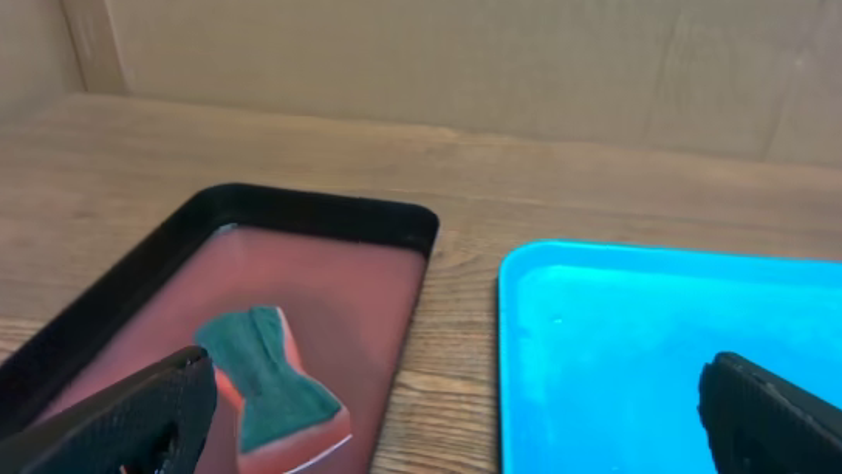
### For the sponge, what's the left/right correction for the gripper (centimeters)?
left: 7.6

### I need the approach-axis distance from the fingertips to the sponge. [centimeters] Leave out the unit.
9.2

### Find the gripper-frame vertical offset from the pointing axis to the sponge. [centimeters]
down: 12.3

